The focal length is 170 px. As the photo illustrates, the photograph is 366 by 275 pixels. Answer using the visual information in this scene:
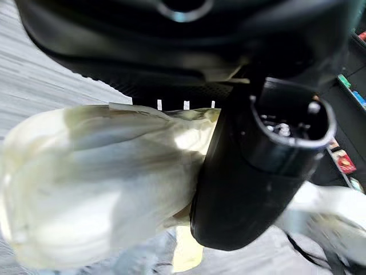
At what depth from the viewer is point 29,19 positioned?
0.043m

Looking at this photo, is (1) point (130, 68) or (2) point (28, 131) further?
(2) point (28, 131)

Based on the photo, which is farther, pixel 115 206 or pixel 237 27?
pixel 115 206

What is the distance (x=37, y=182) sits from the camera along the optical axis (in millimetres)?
69

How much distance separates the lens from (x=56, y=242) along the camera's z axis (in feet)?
0.221

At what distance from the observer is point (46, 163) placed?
71mm

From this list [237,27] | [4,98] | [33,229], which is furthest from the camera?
[4,98]

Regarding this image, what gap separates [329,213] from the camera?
205mm

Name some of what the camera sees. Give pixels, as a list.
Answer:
- cabbage [98,183]

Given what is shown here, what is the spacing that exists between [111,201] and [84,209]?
0.010 m

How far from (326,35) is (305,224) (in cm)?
24.7

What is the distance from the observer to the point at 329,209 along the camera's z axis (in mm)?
206

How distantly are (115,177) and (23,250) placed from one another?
0.043 metres

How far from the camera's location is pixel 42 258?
0.067 metres

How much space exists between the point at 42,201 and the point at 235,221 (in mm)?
77

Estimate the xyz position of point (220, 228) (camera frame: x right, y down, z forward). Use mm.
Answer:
(12, 36, 74)

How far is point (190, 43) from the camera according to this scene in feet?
0.151

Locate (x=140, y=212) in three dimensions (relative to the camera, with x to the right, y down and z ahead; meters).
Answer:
(-0.023, 0.030, 0.077)
